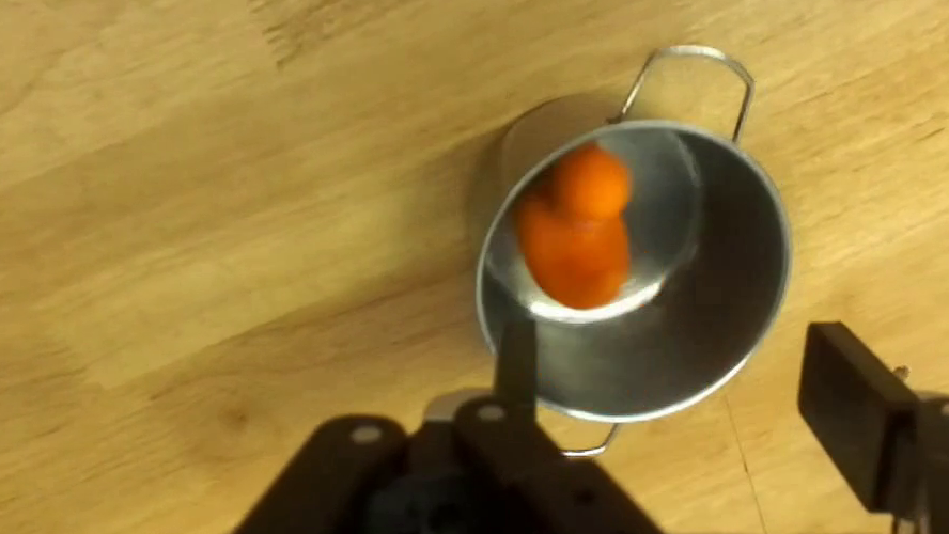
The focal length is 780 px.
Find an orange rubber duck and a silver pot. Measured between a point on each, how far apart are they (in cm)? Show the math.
Orange rubber duck: pixel (570, 223), depth ~ 24.4 cm
Silver pot: pixel (640, 355), depth ~ 27.8 cm
Gap in the image plane ~ 5.2 cm
Depth gap = 27.8 - 24.4 = 3.4 cm
Straight-line distance = sqrt(gap in the image plane**2 + depth gap**2) = sqrt(5.2**2 + 3.4**2) = 6.2 cm
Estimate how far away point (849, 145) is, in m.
0.304
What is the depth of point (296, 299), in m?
0.283
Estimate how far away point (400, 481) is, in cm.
11.2
